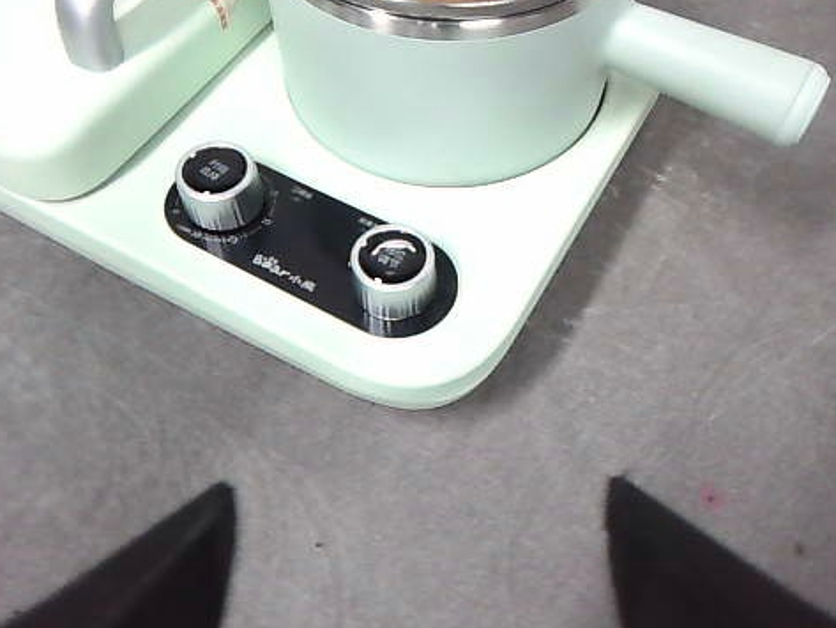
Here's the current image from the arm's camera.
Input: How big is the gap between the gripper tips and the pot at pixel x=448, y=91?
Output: approximately 21.2 centimeters
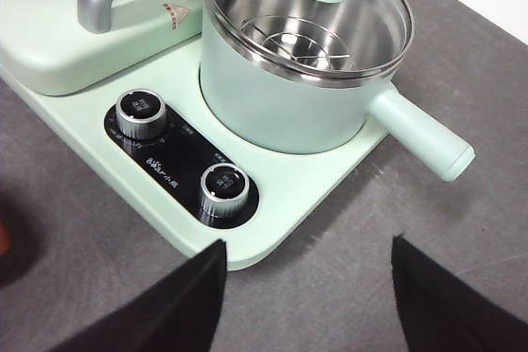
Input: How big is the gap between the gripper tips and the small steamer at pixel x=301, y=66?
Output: approximately 16.8 centimeters
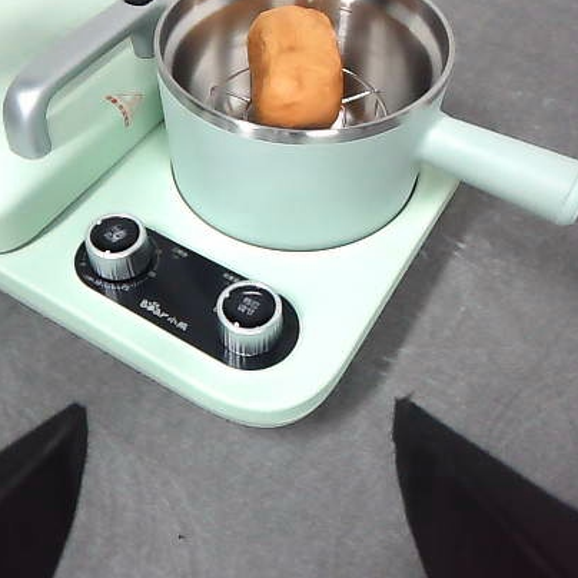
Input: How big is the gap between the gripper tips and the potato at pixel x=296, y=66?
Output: approximately 25.2 centimeters
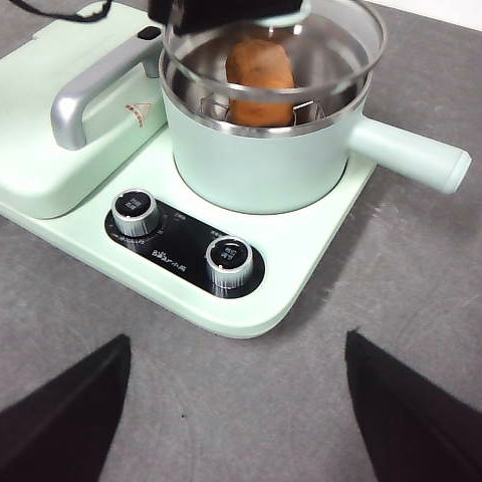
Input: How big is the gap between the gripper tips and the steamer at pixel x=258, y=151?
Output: approximately 20.4 centimeters
